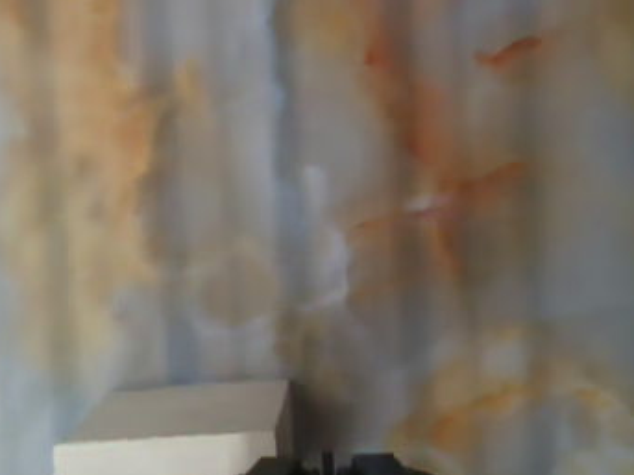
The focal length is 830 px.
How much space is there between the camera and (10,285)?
0.932ft

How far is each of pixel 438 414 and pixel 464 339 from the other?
0.027 meters

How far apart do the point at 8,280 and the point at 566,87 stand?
0.644 feet

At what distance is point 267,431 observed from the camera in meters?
0.218

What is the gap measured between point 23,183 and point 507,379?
17.5 centimetres

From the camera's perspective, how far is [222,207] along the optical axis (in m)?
0.280

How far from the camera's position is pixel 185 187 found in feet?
0.917

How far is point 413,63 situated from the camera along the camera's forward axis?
0.898ft

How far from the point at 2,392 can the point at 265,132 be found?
0.411 feet

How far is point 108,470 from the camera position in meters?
0.216

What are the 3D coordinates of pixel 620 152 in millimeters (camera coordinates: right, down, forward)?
(100, -28, 274)

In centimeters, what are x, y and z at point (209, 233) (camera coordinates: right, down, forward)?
(-3.6, -0.1, 28.0)

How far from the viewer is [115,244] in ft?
0.925

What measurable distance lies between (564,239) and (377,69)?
0.276ft

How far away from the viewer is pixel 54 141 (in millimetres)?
280

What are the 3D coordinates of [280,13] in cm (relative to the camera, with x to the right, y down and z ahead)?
(-1.2, -7.3, 27.4)

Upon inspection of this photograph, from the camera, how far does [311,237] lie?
0.916 feet

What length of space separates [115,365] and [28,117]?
0.287 ft
